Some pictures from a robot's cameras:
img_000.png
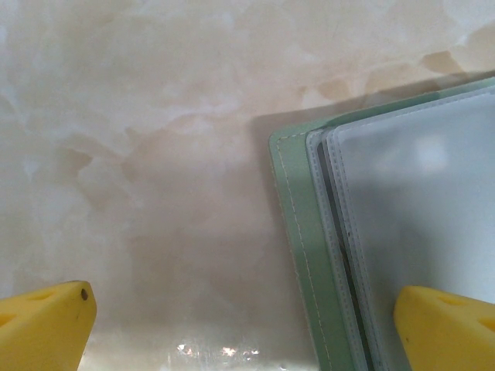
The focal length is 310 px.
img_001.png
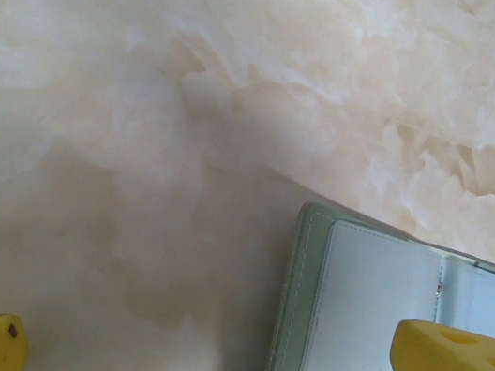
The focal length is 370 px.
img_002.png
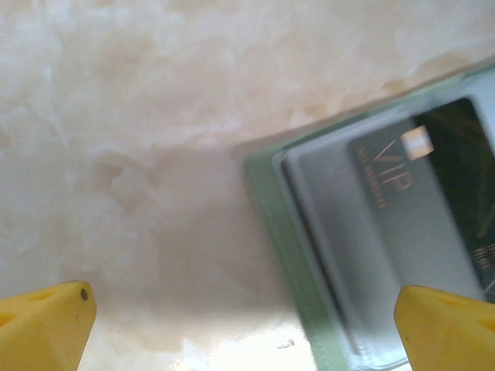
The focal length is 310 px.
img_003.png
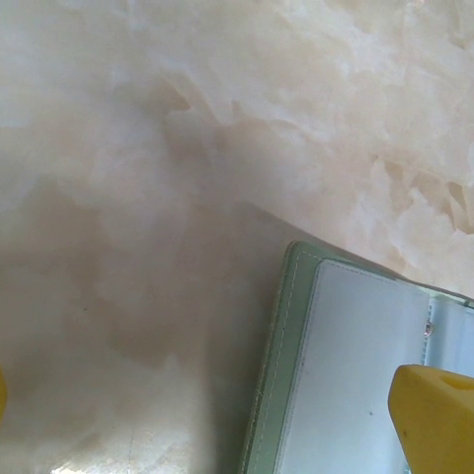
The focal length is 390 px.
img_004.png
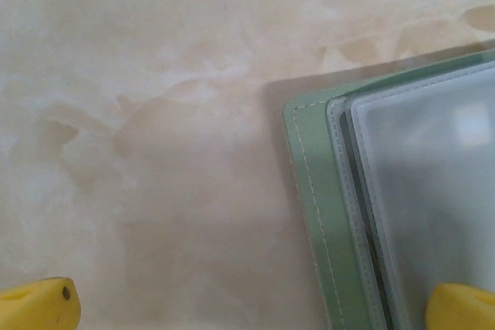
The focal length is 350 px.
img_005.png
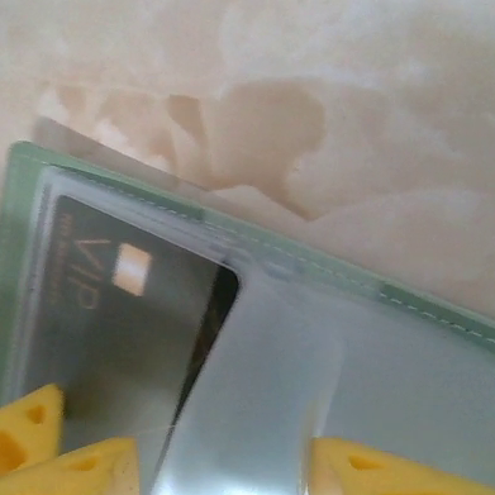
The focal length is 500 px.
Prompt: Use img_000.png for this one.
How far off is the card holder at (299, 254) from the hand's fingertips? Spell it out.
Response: one inch

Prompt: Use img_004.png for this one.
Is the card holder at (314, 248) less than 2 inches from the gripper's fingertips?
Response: yes

